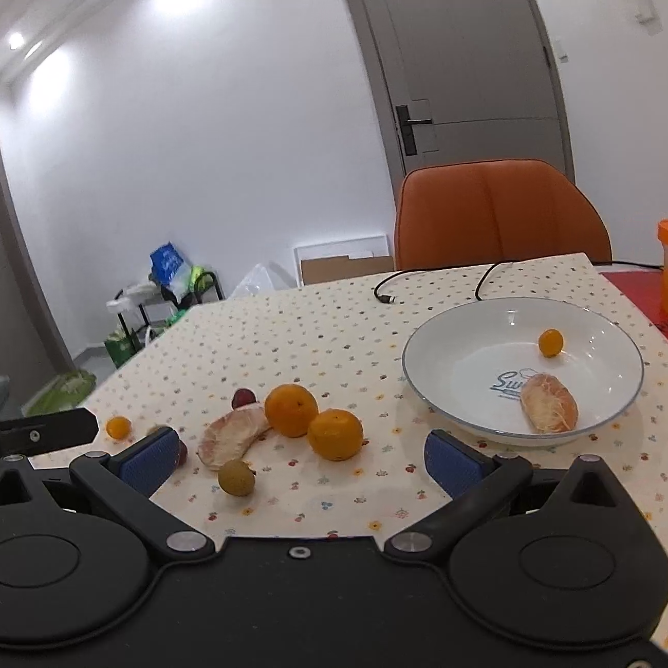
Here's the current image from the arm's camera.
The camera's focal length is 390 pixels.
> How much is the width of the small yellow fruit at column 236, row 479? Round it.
~3 centimetres
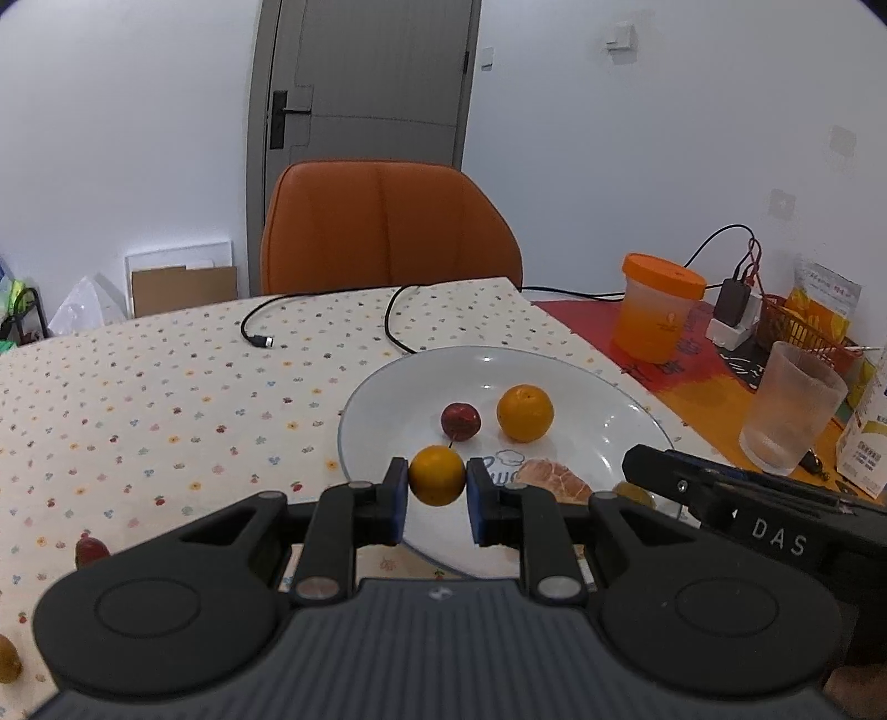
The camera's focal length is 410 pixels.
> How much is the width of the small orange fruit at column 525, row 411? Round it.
~4 centimetres
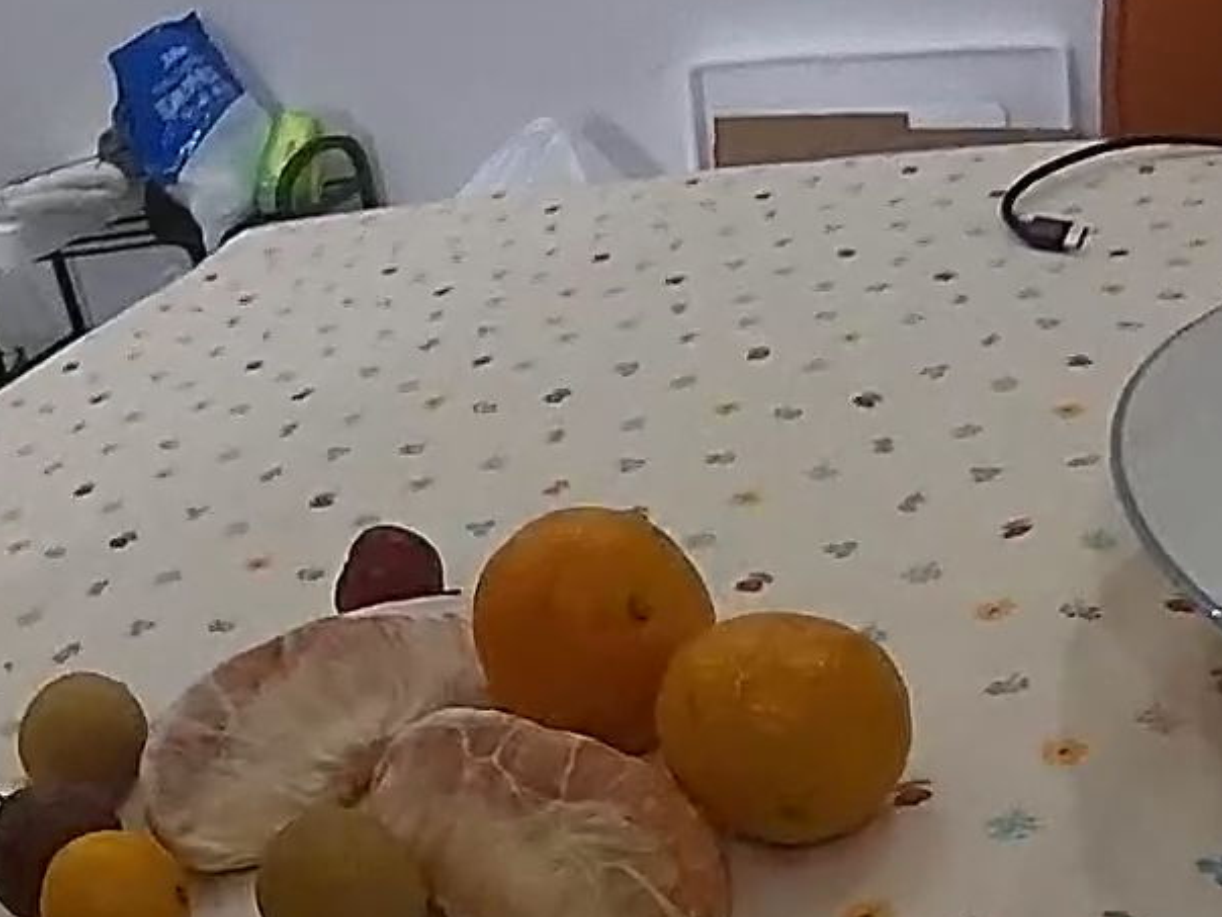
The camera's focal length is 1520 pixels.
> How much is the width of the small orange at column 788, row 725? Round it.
~4 centimetres
